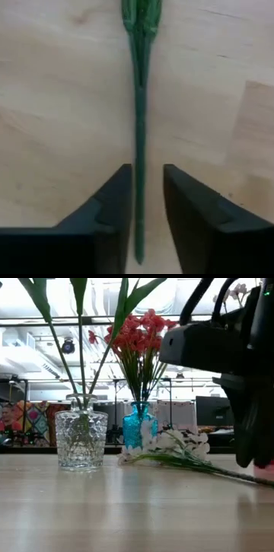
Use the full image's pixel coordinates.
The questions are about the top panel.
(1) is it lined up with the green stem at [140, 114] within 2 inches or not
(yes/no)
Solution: Yes
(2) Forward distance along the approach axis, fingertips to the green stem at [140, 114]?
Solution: About 2.3 centimetres.
